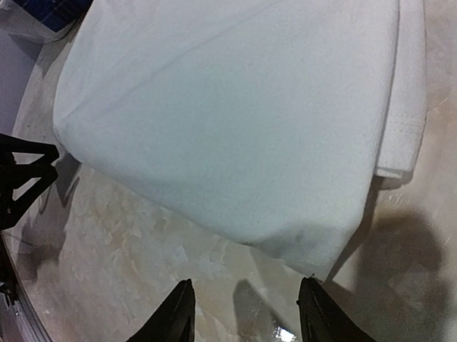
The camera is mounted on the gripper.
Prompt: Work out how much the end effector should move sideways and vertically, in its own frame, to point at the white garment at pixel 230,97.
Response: Shift 0.7 centimeters to the left and 6.7 centimeters up.

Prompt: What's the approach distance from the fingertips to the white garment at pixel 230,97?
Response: 4.1 centimeters from the fingertips.

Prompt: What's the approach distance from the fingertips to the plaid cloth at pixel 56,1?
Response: 28.3 centimeters from the fingertips.

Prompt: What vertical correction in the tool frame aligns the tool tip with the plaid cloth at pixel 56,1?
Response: The gripper's vertical error to the plaid cloth at pixel 56,1, expressed in its own frame, is 19.2 centimeters up.

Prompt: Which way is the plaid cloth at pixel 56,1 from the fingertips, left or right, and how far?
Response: My estimate is 28.4 centimeters to the left.

